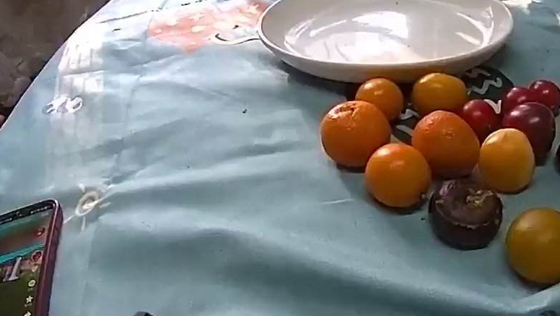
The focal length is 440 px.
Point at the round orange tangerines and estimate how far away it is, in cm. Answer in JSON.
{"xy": [354, 133], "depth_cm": 28.0}
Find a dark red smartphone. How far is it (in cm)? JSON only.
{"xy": [9, 300], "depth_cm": 22.1}
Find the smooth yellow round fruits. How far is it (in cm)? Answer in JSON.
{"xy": [541, 245], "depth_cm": 20.4}
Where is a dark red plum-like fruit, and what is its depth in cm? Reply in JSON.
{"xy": [528, 123], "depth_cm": 27.7}
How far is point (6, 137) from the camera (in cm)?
36.1
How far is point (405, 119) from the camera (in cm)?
33.9
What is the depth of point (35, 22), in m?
1.14
